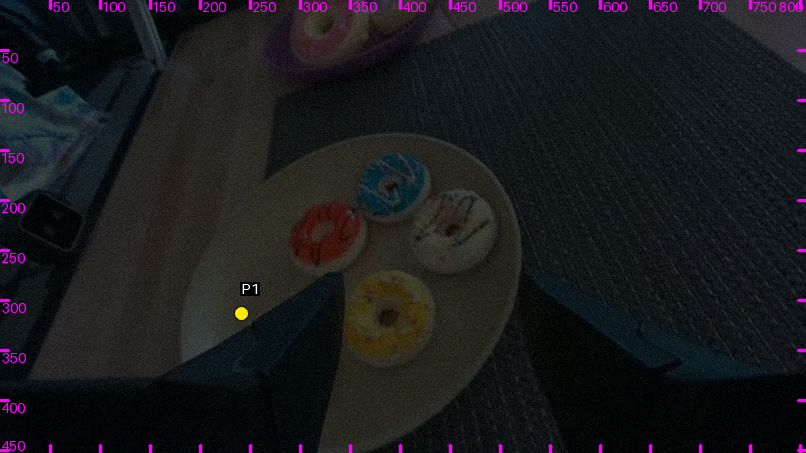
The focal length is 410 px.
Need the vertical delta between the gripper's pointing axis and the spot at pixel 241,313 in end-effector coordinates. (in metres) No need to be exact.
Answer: Down 0.08 m.
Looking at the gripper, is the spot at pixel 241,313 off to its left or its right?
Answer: Left.
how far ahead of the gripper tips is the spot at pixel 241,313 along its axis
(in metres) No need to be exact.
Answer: Roughly 0.12 m.
